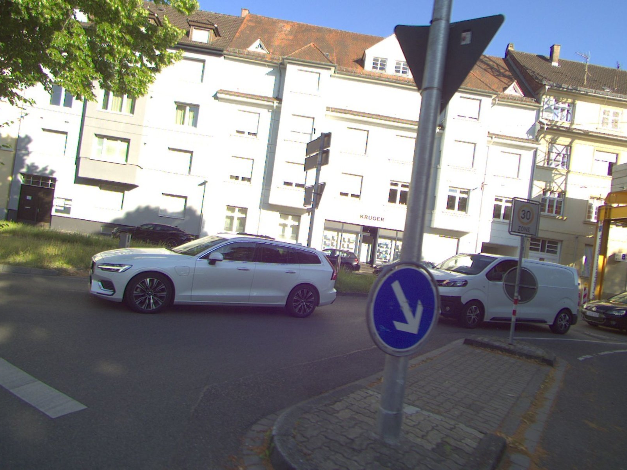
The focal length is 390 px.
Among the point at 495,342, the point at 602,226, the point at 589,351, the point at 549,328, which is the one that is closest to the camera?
the point at 495,342

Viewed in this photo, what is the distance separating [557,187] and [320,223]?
17.7 meters

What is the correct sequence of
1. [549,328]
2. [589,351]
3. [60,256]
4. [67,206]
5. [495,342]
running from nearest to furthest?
[495,342], [589,351], [60,256], [549,328], [67,206]

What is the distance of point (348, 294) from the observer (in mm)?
12145

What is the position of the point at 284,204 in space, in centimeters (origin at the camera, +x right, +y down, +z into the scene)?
(-196, -199, 2664)

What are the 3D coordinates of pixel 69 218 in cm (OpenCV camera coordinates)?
(-1664, -107, 2689)

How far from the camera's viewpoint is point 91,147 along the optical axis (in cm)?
2621

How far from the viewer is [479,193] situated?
27.1 meters

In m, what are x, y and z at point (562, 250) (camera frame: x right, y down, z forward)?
(18.46, 1.15, 28.20)

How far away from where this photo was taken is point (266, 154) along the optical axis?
90.5 ft

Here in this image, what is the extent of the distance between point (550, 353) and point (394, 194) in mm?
27187

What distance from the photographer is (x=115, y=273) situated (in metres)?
6.08

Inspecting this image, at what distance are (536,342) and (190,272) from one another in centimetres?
739

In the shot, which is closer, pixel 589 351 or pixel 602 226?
pixel 589 351

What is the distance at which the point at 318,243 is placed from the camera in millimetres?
27503

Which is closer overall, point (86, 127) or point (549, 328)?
point (549, 328)

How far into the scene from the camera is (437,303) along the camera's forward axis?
283cm

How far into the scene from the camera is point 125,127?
26.3 meters

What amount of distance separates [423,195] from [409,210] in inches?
58.6

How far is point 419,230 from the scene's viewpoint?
27791 millimetres

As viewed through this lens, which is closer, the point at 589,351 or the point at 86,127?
the point at 589,351

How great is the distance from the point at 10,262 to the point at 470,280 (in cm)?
1040

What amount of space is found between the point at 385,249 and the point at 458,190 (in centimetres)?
655
